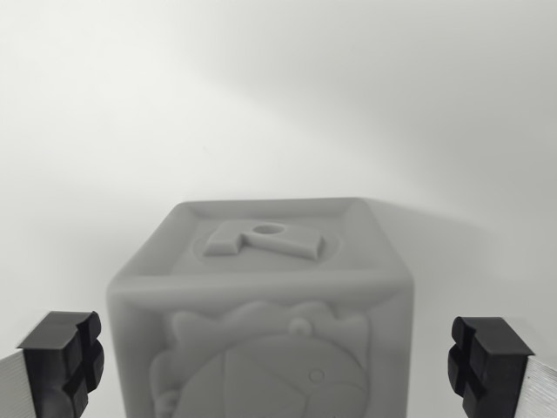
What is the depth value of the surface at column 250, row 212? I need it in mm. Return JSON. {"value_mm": 127}
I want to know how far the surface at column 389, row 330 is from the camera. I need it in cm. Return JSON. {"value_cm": 8.1}
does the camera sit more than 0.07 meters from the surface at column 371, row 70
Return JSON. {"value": true}
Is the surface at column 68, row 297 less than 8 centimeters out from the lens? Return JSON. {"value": false}
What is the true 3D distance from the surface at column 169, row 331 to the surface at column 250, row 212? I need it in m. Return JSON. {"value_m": 0.052}
